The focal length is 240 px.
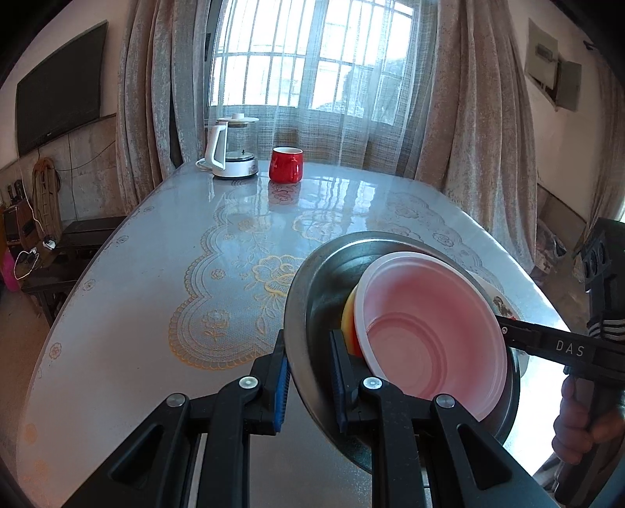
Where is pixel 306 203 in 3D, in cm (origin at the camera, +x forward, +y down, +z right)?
(52.3, -15.6, -1.1)

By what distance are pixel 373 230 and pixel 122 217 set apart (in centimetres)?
132.5

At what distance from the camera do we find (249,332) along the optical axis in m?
0.248

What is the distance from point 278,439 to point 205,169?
73.7 cm

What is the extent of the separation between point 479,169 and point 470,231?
52.8 cm

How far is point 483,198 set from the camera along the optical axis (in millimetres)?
873

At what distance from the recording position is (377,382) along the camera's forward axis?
0.079 metres

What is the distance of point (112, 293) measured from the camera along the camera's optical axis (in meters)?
0.247

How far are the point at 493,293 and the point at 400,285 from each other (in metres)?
0.244

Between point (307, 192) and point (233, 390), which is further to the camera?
point (307, 192)

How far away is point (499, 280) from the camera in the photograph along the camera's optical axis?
0.404 m

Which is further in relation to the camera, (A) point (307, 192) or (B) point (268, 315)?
(A) point (307, 192)

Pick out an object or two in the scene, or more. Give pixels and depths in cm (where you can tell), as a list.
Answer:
- dark TV (59,86)
- bright window (313,55)
- glossy table (156,274): 29.0 cm
- white kettle (233,147)
- red mug (286,164): 56.0 cm

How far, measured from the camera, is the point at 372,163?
3.546 feet

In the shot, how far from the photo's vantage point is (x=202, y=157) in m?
0.913

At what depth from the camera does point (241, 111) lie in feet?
2.775

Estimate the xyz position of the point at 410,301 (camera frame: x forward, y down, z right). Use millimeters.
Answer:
(166, 21, 73)

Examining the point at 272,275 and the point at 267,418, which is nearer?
the point at 267,418
